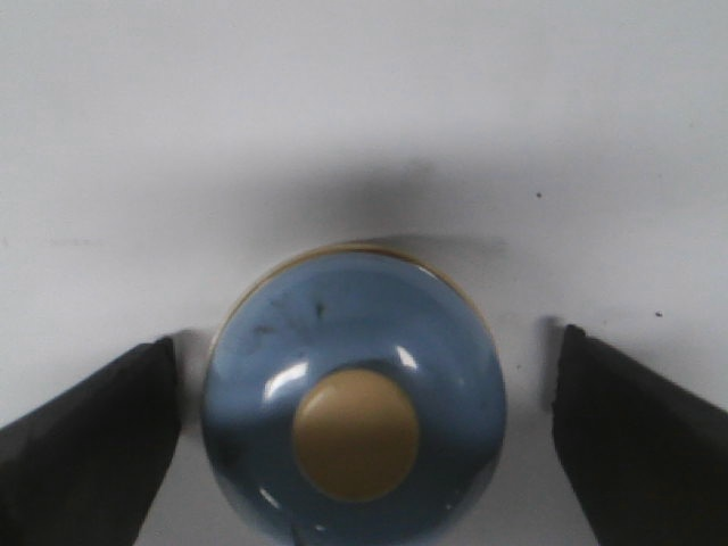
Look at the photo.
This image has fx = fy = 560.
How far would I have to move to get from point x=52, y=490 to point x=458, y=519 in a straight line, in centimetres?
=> approx 6.7 cm
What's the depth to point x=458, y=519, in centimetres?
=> 10.1 cm.
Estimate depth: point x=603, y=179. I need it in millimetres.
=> It's 134 mm away.
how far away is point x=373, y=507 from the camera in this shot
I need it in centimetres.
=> It's 9.4 cm away.
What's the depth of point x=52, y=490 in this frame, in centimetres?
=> I'd estimate 6.9 cm.
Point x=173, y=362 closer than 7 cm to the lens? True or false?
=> false
